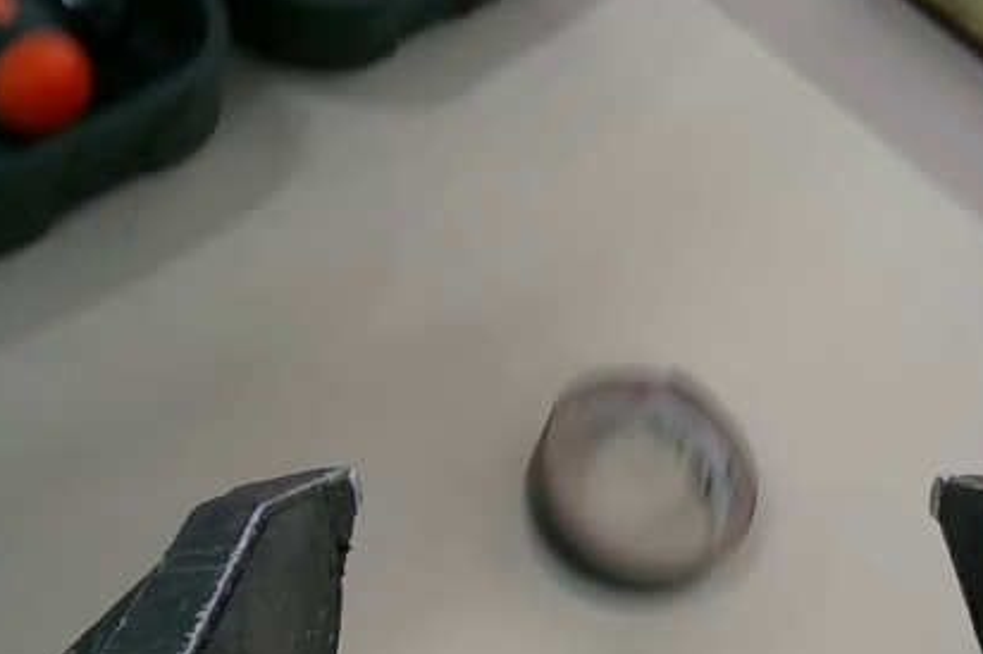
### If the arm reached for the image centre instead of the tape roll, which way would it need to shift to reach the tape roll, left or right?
right

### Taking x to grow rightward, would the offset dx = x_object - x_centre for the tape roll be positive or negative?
positive

